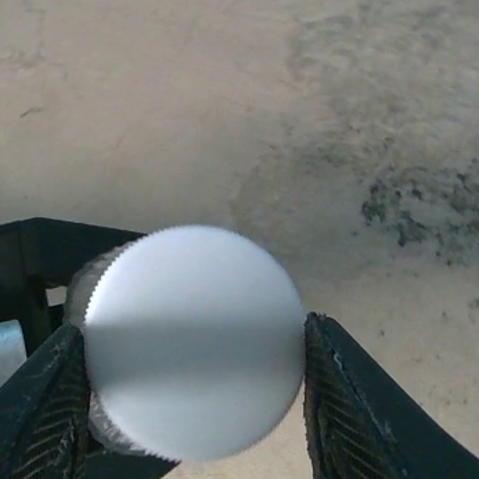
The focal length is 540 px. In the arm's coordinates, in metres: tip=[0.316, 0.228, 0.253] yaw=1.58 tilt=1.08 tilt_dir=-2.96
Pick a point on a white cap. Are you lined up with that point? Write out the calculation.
White cap: at (187, 338)
Going straight down, the gripper lands at: (198, 349)
Gap right in the image ≈ 0.001 m
Gap up in the image ≈ 0.000 m
Image right, in the arm's axes = (cos(yaw), sin(yaw)) = (cos(1.58), sin(1.58)) = (-0.009, 1.000)
Image up, in the arm's axes = (-sin(yaw), cos(yaw)) = (-1.000, -0.009)
Move = gap right * image right + gap up * image up = 0.001 * (-0.009, 1.000) + 0.000 * (-1.000, -0.009) = (0.000, 0.001) m
Goal = tip + move = (0.316, 0.228) + (0.000, 0.001) = (0.316, 0.229) m
Length of the move = sqrt(0.000^2 + 0.001^2) = 0.001 m
Lined up (within 0.02 m)? 0.001 < 0.02, so yes
